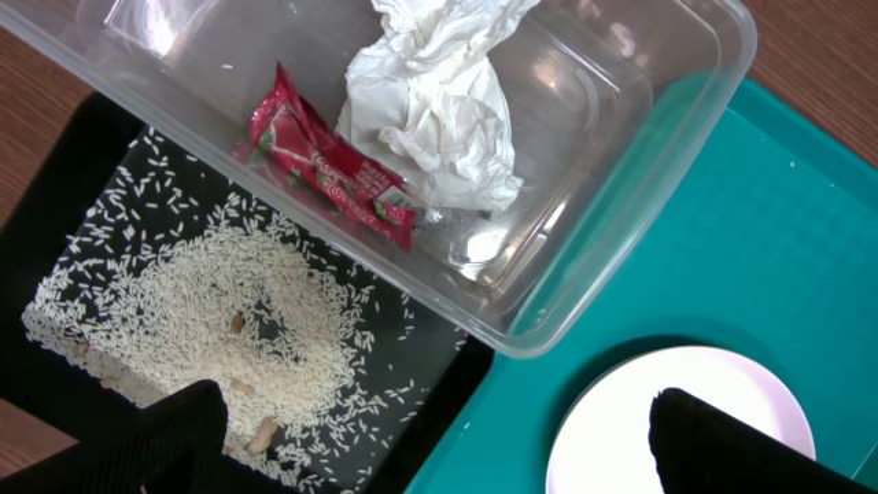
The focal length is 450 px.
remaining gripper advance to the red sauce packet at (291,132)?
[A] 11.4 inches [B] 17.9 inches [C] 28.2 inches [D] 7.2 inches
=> D
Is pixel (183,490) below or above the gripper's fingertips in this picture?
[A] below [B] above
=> A
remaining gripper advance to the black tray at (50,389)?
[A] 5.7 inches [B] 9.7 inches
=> A
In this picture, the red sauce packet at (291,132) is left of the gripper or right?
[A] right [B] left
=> B
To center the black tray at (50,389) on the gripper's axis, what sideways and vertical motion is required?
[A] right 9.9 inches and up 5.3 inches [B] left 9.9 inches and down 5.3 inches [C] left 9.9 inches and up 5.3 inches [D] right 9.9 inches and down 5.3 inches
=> B
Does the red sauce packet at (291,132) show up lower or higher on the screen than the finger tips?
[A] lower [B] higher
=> B
